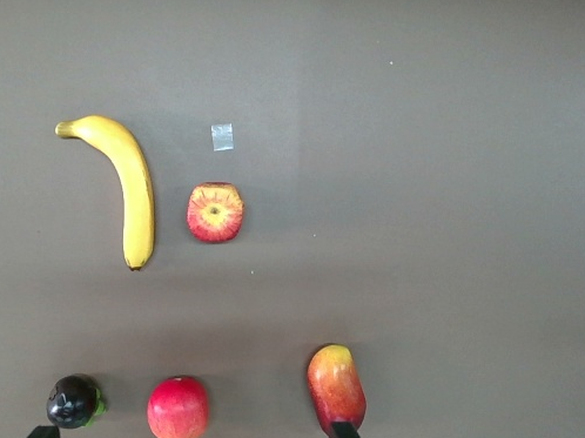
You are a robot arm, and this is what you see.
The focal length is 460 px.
Which item is closer to the fingertips of the robot's gripper, the banana at (x=101, y=133) or the apple at (x=216, y=204)?
The apple
Would you say my fingertips are to the left of the red-yellow fruit at (x=334, y=383)? Yes or no?
Yes
On screen, must the apple at (x=216, y=204) move down or up to reach the red-yellow fruit at (x=334, y=383)?
Down
